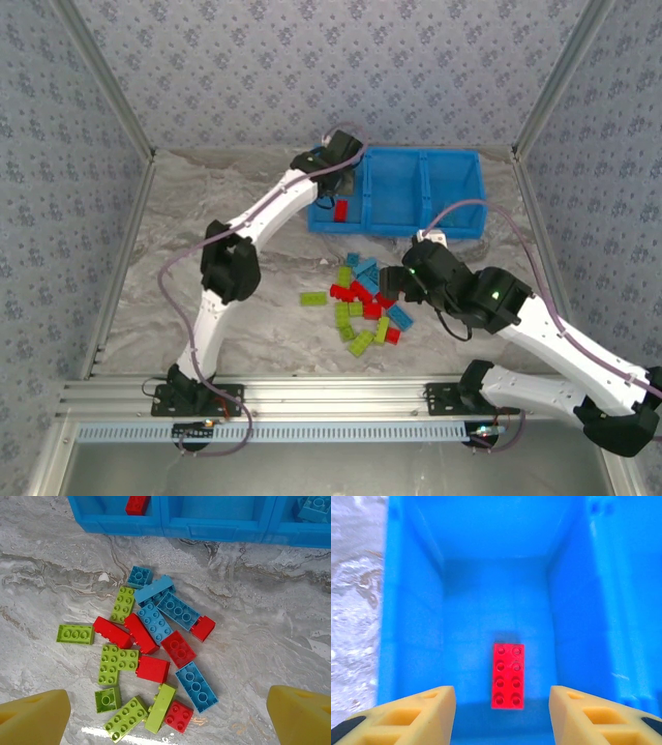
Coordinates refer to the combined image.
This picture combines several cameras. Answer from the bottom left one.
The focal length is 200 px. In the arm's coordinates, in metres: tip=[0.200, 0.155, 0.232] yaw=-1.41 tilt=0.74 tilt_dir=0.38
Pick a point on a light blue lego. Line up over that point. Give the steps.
Light blue lego: at (315, 506)
Spot straight below the gripper: (196, 683)
Error right in the image: about 0.188 m
Error up in the image: about 0.243 m
Image right, in the arm's axes = (cos(yaw), sin(yaw)) = (cos(-1.41), sin(-1.41)) = (0.160, -0.987)
Image up, in the arm's axes = (-sin(yaw), cos(yaw)) = (0.987, 0.160)
Move = error right * image right + error up * image up = 0.188 * (0.160, -0.987) + 0.243 * (0.987, 0.160) = (0.270, -0.147) m
Target = tip + move = (0.200, 0.155) + (0.270, -0.147) = (0.470, 0.008) m
Length of the move = sqrt(0.270^2 + (-0.147)^2) = 0.307 m
Lined up before moving (within 0.02 m)? 0.307 >= 0.02, so no
